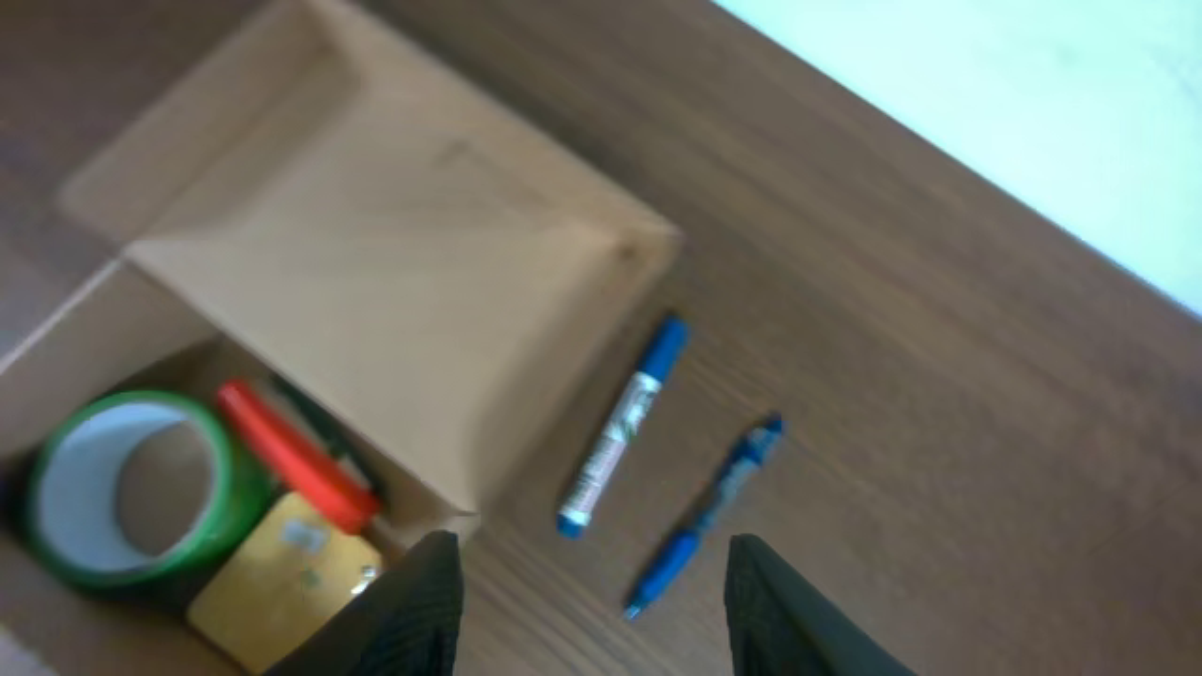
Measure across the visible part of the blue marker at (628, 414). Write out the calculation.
Actual size: about 14.1 cm
Edge pixels: (564, 535), (679, 320)
Apparent size = sqrt((679 - 564)^2 + (535 - 320)^2) = 244 px
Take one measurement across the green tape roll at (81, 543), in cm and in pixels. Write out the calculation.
Actual size: about 9.1 cm
Edge pixels: (112, 396), (171, 572)
Apparent size = sqrt((171 - 112)^2 + (572 - 396)^2) = 186 px
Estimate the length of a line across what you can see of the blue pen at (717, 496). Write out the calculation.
Actual size: about 14.6 cm
Edge pixels: (626, 617), (778, 416)
Apparent size = sqrt((778 - 626)^2 + (617 - 416)^2) = 252 px
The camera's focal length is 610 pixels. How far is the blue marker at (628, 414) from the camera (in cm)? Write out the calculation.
Distance from the camera = focal length * actual size / apparent size = 610 * 14.1 / 244 = 35.2 cm
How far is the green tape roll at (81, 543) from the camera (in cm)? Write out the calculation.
Distance from the camera = focal length * actual size / apparent size = 610 * 9.1 / 186 = 29.8 cm
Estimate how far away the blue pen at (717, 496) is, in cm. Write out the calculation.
Distance from the camera = focal length * actual size / apparent size = 610 * 14.6 / 252 = 35.3 cm
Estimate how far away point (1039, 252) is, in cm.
41.9
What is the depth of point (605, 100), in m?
0.422
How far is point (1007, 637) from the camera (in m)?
0.351
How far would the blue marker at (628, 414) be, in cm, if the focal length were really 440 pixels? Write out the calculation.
Distance from the camera = focal length * actual size / apparent size = 440 * 14.1 / 244 = 25.4 cm
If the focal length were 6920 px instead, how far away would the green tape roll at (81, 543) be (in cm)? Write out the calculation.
Distance from the camera = focal length * actual size / apparent size = 6920 * 9.1 / 186 = 338.6 cm
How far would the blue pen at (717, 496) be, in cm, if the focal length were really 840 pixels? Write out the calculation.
Distance from the camera = focal length * actual size / apparent size = 840 * 14.6 / 252 = 48.7 cm
